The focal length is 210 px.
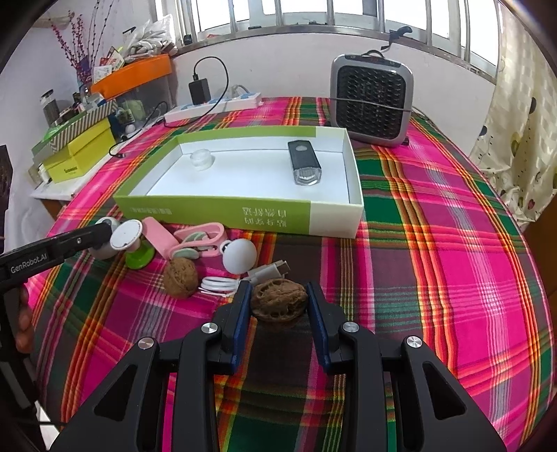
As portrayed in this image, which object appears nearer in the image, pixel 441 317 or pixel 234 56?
pixel 441 317

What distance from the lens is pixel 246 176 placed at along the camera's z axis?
231mm

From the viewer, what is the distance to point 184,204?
0.542 feet

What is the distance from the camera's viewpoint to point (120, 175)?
29.0 centimetres

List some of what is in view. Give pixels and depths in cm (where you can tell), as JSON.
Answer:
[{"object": "grey fan heater", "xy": [371, 101], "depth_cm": 22.3}, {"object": "walnut", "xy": [278, 301], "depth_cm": 10.1}, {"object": "white cable", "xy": [217, 285]}, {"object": "pink clip", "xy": [198, 239], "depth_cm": 16.0}, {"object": "white ball", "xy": [239, 255], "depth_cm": 14.0}]

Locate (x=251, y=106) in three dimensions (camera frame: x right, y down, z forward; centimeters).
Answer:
(-5.8, -28.7, 42.4)

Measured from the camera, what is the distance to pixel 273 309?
101mm

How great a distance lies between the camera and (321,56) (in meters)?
0.418

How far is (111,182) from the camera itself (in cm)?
28.0

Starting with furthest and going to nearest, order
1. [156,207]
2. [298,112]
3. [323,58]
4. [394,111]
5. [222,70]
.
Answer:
1. [222,70]
2. [323,58]
3. [298,112]
4. [394,111]
5. [156,207]

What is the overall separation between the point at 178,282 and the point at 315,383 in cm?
10.5

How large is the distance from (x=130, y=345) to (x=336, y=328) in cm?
14.4

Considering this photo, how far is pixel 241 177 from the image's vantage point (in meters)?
0.231

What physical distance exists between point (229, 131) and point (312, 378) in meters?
0.280

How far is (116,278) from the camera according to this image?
0.154m

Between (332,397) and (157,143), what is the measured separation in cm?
46.7

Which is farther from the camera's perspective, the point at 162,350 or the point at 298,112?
the point at 298,112

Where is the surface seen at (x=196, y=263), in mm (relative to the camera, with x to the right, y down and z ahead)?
(-63, 24, 160)
